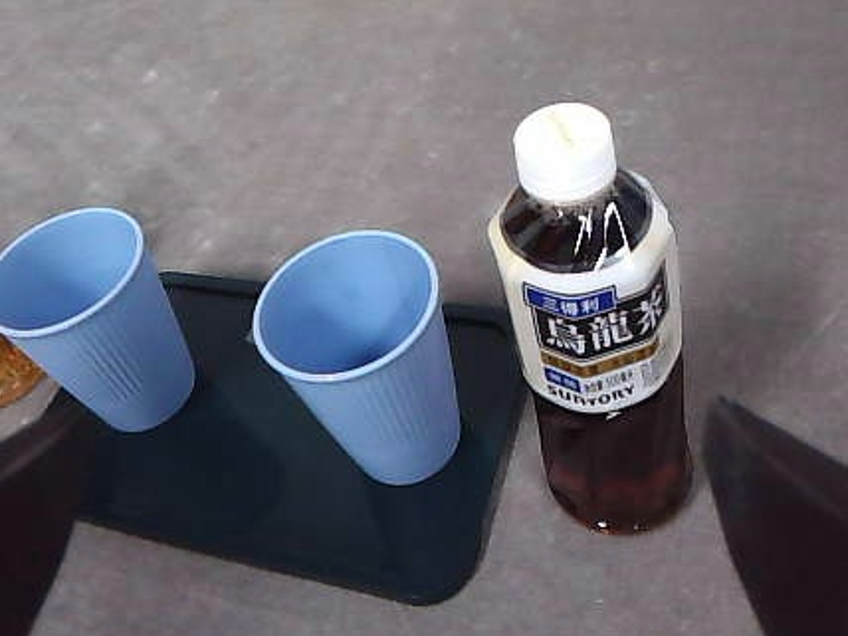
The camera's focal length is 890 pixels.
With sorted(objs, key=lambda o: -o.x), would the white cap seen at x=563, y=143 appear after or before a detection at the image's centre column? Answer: before
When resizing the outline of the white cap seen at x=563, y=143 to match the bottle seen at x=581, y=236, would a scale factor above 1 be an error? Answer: no
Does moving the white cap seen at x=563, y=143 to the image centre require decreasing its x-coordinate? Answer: yes
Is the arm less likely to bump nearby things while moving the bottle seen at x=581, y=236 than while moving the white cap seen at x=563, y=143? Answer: no
